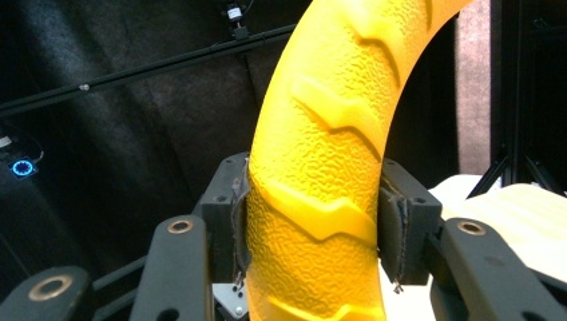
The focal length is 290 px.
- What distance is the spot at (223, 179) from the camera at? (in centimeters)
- 8.9 centimeters
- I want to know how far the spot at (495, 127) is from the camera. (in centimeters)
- 124.2 centimeters
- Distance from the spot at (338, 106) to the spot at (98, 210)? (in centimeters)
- 134.1 centimeters
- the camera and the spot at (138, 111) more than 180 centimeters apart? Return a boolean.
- false
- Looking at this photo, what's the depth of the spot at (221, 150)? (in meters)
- 1.146 meters
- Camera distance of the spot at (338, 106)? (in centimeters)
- 7.5 centimeters
